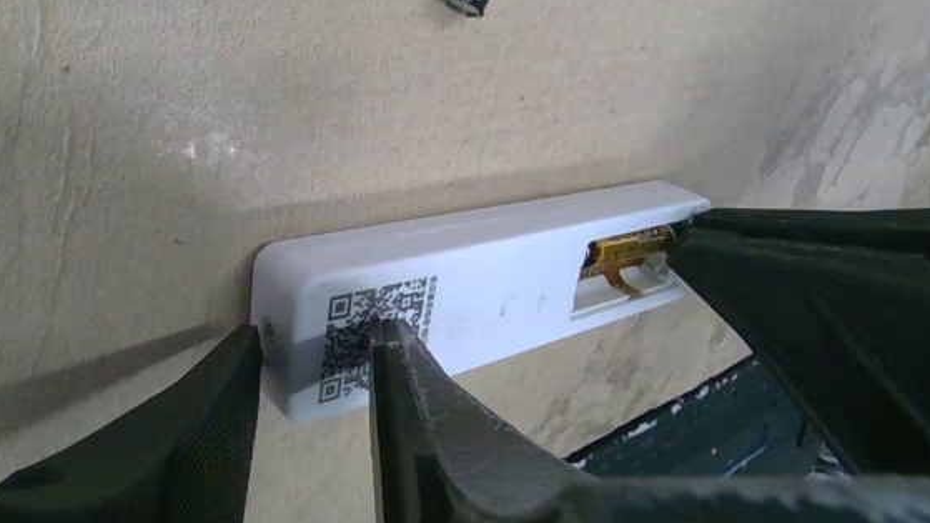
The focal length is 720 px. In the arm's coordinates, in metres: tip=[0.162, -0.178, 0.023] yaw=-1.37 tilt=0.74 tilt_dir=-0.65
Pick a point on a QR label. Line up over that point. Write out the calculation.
QR label: at (396, 302)
Spot straight below the gripper: (323, 330)
Gap right in the picture ≈ 0.017 m
Gap up in the picture ≈ 0.003 m
Picture right, in the arm's axes = (cos(yaw), sin(yaw)) = (cos(-1.37), sin(-1.37)) = (0.199, -0.980)
Picture up, in the arm's axes = (-sin(yaw), cos(yaw)) = (0.980, 0.199)
Move = gap right * picture right + gap up * picture up = 0.017 * (0.199, -0.980) + 0.003 * (0.980, 0.199) = (0.006, -0.016) m
Target = tip + move = (0.162, -0.178) + (0.006, -0.016) = (0.168, -0.194) m
Length of the move = sqrt(0.006^2 + (-0.016)^2) = 0.017 m
Lined up already (within 0.02 m)? 0.017 < 0.02, so yes
